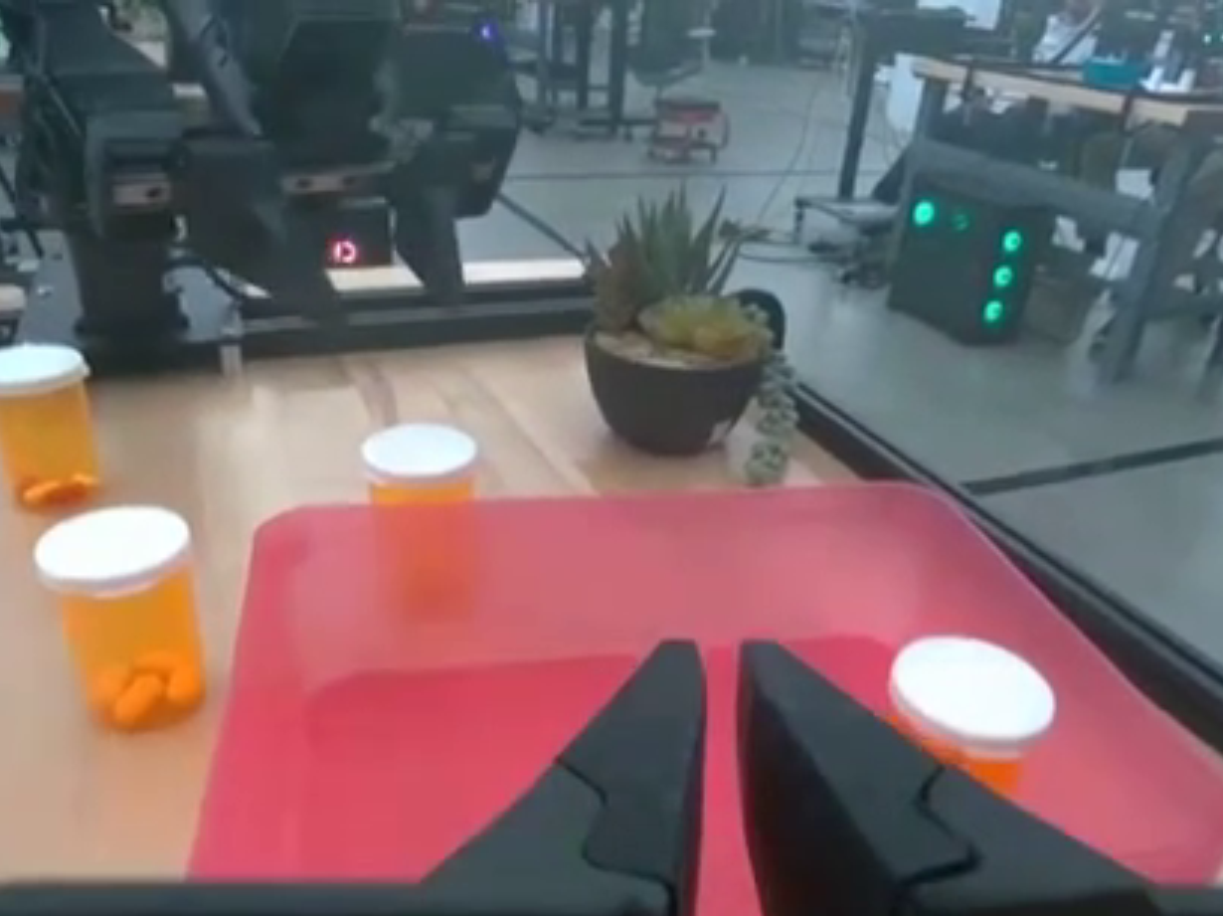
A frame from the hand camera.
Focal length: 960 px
So how long's the pill bottle at (114, 553)? Tell me briefly.
Maybe 7.4 centimeters.
Range to the pill bottle at (114, 553)? Tell me briefly.
30.1 centimeters.
